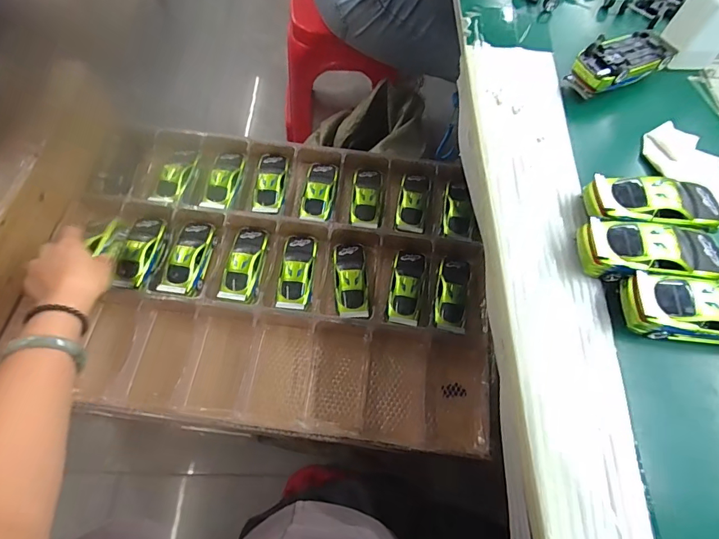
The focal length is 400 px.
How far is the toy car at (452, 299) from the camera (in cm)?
60.2
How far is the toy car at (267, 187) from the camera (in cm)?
68.1
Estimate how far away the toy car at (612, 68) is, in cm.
49.2
